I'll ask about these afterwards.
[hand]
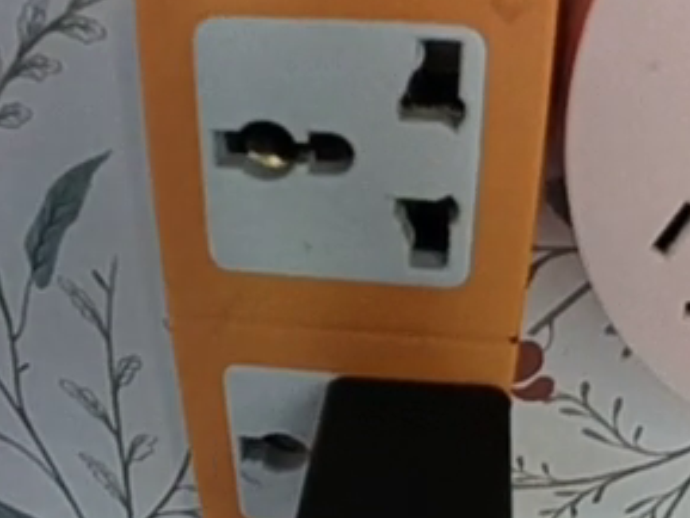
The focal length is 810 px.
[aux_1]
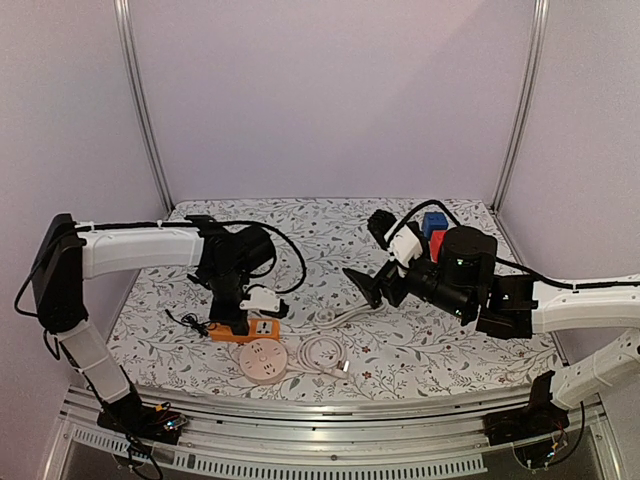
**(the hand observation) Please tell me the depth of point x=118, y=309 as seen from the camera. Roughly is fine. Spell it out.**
one hundred fifty-four millimetres

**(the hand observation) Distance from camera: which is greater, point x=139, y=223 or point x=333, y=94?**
point x=139, y=223

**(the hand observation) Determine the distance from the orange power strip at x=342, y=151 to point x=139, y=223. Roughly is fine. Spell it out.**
sixty millimetres

